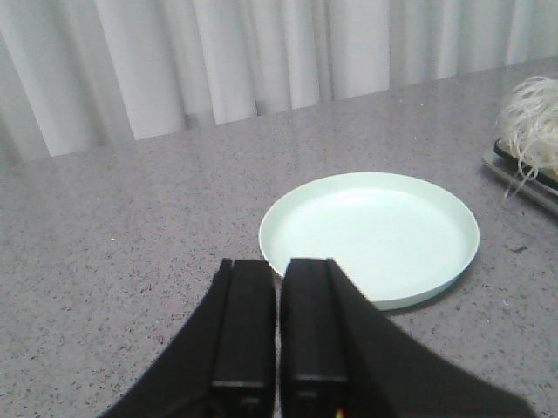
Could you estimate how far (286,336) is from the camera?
0.287ft

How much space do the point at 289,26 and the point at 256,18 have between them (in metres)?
0.058

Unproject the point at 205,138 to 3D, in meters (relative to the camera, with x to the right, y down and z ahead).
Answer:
(-0.114, -0.078, 0.656)

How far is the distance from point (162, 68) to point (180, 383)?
0.650 m

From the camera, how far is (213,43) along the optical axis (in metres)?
0.641

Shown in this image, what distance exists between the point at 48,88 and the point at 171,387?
2.217 feet

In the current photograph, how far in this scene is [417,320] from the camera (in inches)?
11.80

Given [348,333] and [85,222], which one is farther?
[85,222]

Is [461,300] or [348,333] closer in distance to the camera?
[348,333]

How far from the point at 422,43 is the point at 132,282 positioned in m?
0.619

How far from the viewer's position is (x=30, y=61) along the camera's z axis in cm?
60.7

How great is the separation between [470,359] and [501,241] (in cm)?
12.9

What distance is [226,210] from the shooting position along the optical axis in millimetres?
464

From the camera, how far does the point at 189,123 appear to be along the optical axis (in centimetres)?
72.4

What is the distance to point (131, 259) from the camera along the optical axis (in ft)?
1.337

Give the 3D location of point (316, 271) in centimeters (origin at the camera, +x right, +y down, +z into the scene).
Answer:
(0.9, 2.1, 10.9)

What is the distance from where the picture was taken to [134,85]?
2.127 feet

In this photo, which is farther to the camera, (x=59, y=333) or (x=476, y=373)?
(x=59, y=333)

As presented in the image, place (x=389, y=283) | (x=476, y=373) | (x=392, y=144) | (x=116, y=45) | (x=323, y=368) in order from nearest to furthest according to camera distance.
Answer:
(x=323, y=368) → (x=476, y=373) → (x=389, y=283) → (x=392, y=144) → (x=116, y=45)

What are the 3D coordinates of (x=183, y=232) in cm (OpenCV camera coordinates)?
(-9.8, 4.4, 43.6)

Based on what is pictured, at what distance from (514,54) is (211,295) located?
2.750 feet

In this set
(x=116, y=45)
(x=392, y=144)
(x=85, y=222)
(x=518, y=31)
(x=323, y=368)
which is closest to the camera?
(x=323, y=368)

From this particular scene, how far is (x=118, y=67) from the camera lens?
62.8cm
